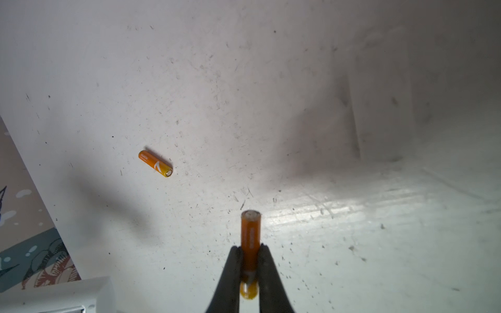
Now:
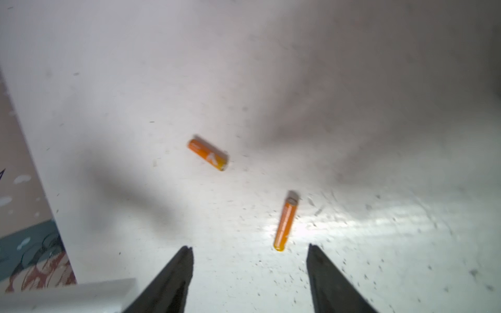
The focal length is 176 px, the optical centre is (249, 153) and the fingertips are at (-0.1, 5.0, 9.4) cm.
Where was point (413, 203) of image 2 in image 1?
[304, 194]
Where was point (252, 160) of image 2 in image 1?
[190, 166]
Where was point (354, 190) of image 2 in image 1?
[263, 186]
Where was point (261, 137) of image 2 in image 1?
[192, 145]
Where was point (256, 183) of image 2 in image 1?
[195, 185]
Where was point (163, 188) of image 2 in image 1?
[131, 194]
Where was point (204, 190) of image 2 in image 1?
[160, 193]
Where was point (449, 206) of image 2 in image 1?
[327, 196]
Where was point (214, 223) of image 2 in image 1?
[172, 221]
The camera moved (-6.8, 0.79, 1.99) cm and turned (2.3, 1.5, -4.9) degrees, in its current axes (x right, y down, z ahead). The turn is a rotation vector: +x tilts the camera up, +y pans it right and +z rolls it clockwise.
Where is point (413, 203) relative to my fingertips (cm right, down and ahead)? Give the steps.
Match in image 1: (304, 194)
Lens distortion: small
Without the rotation = (304, 194) rotated by (-2.3, -1.5, 4.9) degrees = (296, 206)
Shift in x = 296 - 413 = -117 px
Pixels from centre = 296 - 249 = 47 px
Depth = (focal length · move right - pixels from centre · move ahead) / shift = (176 · (-6.8) - 47 · 1.99) / (-117) = (-1196.8 - 93.53) / (-117) = -1290.33 / (-117) = 11.0 cm
Right of the camera ≈ 10.3 cm
Down from the camera ≈ 2.9 cm
From the fingertips = (right, down, depth) - fingertips = (10.3, 2.9, 11.0) - (-0.1, 5.0, 9.4) = (10.4, -2.1, 1.6) cm
Would closing now pinch that exact spot? no
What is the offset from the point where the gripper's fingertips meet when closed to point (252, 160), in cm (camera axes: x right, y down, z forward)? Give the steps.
Match in image 1: (190, 166)
Lens distortion: small
Without the rotation = (190, 166) rotated by (-2.3, -1.5, 4.9) degrees = (183, 168)
Shift in x = 183 - 252 = -69 px
Pixels from centre = 183 - 249 = -66 px
Depth = (focal length · move right - pixels from centre · move ahead) / shift = (176 · (-6.8) - (-66) · 1.99) / (-69) = (-1196.8 - (-131.34)) / (-69) = -1065.46 / (-69) = 15.4 cm
Right of the camera = (x - centre x) · depth / focal length = (252 - 249) · 15.4 / 176 = 0.3 cm
Down from the camera = (y - centre y) · depth / focal length = (160 - 153) · 15.4 / 176 = 0.6 cm
From the fingertips = (right, down, depth) - fingertips = (0.3, 0.6, 15.4) - (-0.1, 5.0, 9.4) = (0.4, -4.4, 6.0) cm
Would closing now pinch that exact spot? no
